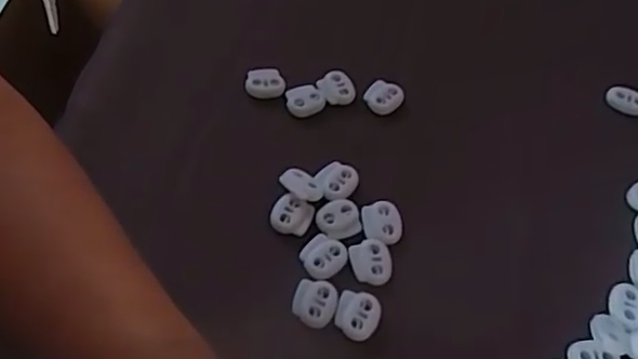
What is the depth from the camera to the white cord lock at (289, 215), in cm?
33.1
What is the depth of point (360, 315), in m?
0.30
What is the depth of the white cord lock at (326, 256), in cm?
31.7
